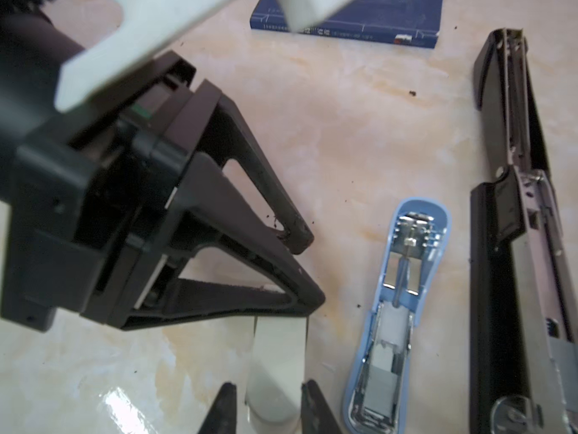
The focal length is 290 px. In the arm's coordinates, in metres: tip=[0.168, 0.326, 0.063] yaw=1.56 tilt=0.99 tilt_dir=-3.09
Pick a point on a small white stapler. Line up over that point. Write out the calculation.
Small white stapler: at (275, 366)
Spot straight below the gripper: (267, 398)
Gap right in the image ≈ 0.003 m
Gap up in the image ≈ 0.010 m
Image right, in the arm's axes = (cos(yaw), sin(yaw)) = (cos(1.56), sin(1.56)) = (0.011, 1.000)
Image up, in the arm's axes = (-sin(yaw), cos(yaw)) = (-1.000, 0.011)
Move = gap right × image right + gap up × image up = 0.003 × (0.011, 1.000) + 0.010 × (-1.000, 0.011) = (-0.010, 0.003) m
Target = tip + move = (0.168, 0.326) + (-0.010, 0.003) = (0.158, 0.329) m
Length of the move = √((-0.010)² + 0.003²) = 0.010 m
Lined up before moving (within 0.02 m)? 0.010 < 0.02, so yes
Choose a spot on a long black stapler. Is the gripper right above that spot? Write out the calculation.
Long black stapler: at (532, 288)
Spot straight below the gripper: (267, 398)
Gap right in the image ≈ 0.124 m
Gap up in the image ≈ 0.041 m
Image right, in the arm's axes = (cos(yaw), sin(yaw)) = (cos(1.56), sin(1.56)) = (0.011, 1.000)
Image up, in the arm's axes = (-sin(yaw), cos(yaw)) = (-1.000, 0.011)
Move = gap right × image right + gap up × image up = 0.124 × (0.011, 1.000) + 0.041 × (-1.000, 0.011) = (-0.040, 0.124) m
Target = tip + move = (0.168, 0.326) + (-0.040, 0.124) = (0.128, 0.450) m
Length of the move = √((-0.040)² + 0.124²) = 0.130 m
Lined up (within 0.02 m)? 0.130 ≥ 0.02, so no
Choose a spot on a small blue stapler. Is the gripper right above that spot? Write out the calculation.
Small blue stapler: at (385, 332)
Spot straight below the gripper: (267, 398)
Gap right in the image ≈ 0.057 m
Gap up in the image ≈ 0.028 m
Image right, in the arm's axes = (cos(yaw), sin(yaw)) = (cos(1.56), sin(1.56)) = (0.011, 1.000)
Image up, in the arm's axes = (-sin(yaw), cos(yaw)) = (-1.000, 0.011)
Move = gap right × image right + gap up × image up = 0.057 × (0.011, 1.000) + 0.028 × (-1.000, 0.011) = (-0.027, 0.057) m
Target = tip + move = (0.168, 0.326) + (-0.027, 0.057) = (0.141, 0.383) m
Length of the move = √((-0.027)² + 0.057²) = 0.063 m
Lined up (within 0.02 m)? 0.063 ≥ 0.02, so no
